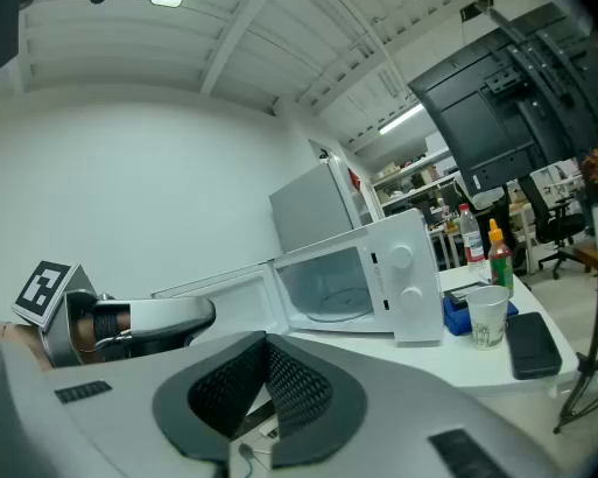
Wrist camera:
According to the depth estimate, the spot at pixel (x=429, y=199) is 2.98 m from the camera.
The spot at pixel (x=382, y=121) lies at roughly 3.16 m from the camera.
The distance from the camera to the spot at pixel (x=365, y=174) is 3.68 m.
